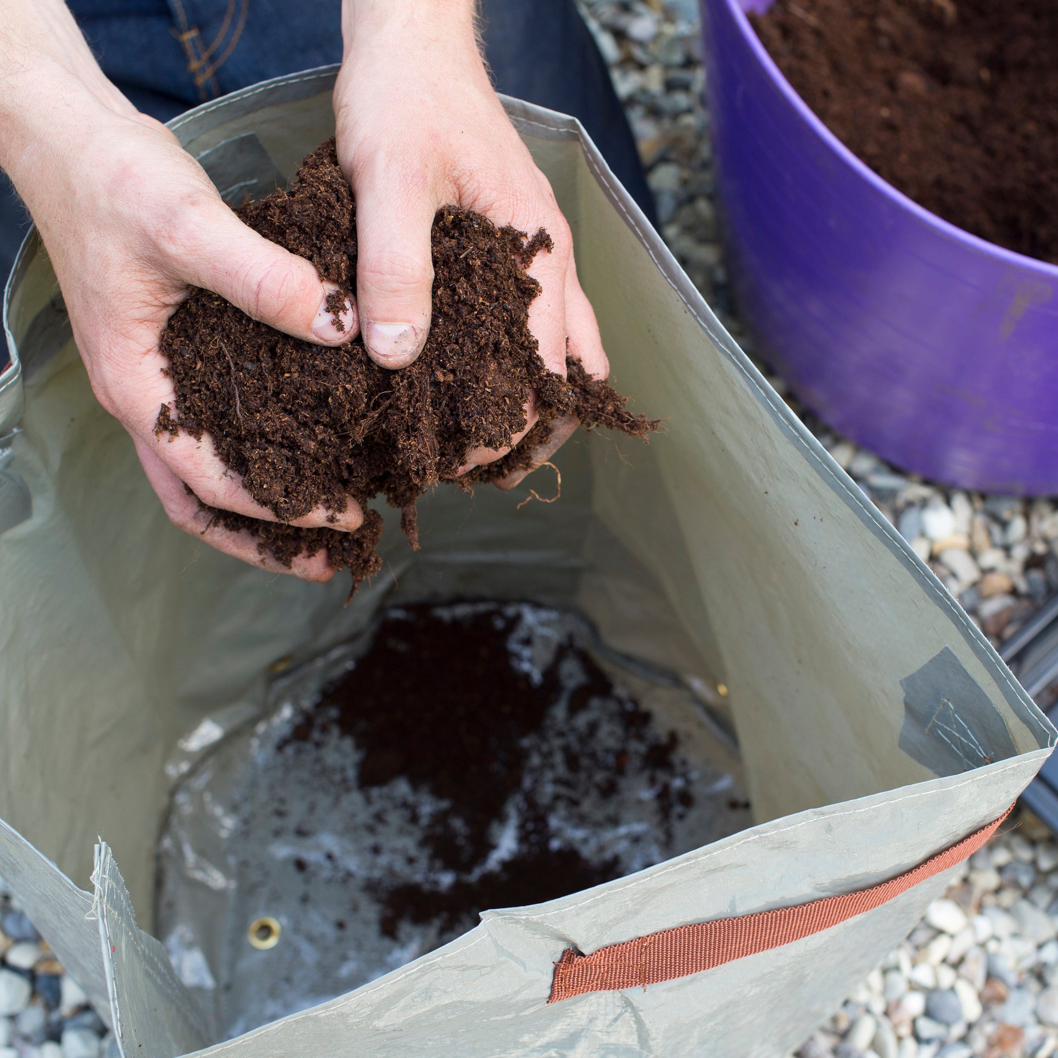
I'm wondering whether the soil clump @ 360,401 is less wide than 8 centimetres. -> No.
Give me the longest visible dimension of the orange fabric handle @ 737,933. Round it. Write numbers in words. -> Fifteen centimetres.
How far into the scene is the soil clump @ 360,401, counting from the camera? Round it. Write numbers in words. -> Forty-five centimetres.
